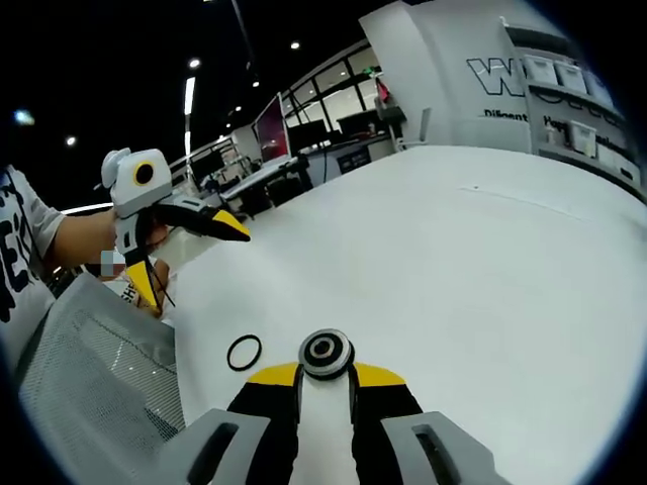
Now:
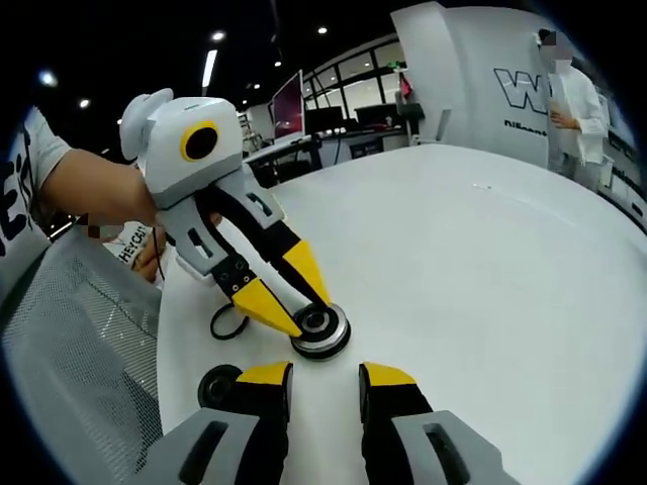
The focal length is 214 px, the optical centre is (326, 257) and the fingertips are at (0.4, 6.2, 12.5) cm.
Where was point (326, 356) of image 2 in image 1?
[332, 377]
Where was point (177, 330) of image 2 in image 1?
[195, 364]
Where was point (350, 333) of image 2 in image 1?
[354, 355]
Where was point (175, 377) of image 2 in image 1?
[199, 408]
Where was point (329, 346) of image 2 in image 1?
[335, 369]
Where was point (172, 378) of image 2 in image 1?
[197, 409]
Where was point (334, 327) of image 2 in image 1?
[339, 352]
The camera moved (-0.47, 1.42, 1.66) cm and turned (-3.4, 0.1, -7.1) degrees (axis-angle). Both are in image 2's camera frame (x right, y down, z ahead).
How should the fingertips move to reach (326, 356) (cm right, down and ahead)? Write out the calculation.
Match in image 1: (332, 377)
Lens distortion: too large to triangulate
Depth by eye: about 13.3 cm
Right of the camera: about 0.0 cm
Down from the camera: about 6.6 cm
Offset = (right, down, depth) - fingertips = (0.0, 6.6, 13.3) - (0.4, 6.2, 12.5) = (-0.4, 0.4, 0.8) cm
Between the fingers? maybe
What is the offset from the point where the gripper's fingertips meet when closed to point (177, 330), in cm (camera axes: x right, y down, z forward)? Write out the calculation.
Match in image 1: (195, 364)
Lens distortion: too large to triangulate
Depth by eye: about 18.0 cm
Right of the camera: about -16.1 cm
Down from the camera: about 7.9 cm
Offset = (right, down, depth) - fingertips = (-16.1, 7.9, 18.0) - (0.4, 6.2, 12.5) = (-16.5, 1.7, 5.5) cm
Between the fingers? no
